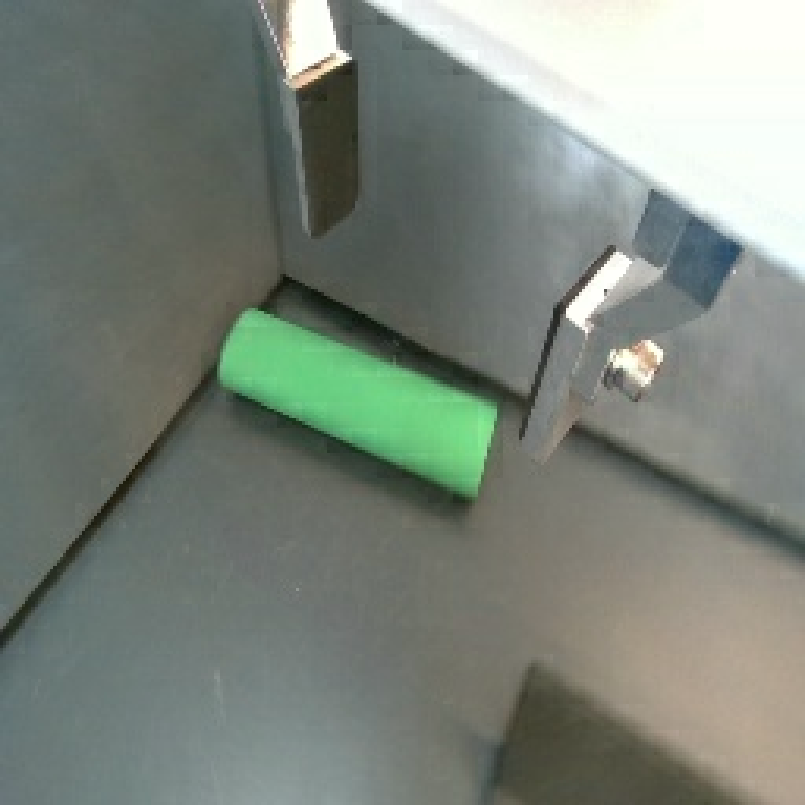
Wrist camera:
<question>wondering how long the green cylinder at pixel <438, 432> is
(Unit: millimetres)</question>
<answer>149 millimeters.</answer>
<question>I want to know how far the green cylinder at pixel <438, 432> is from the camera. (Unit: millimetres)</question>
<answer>248 millimeters.</answer>
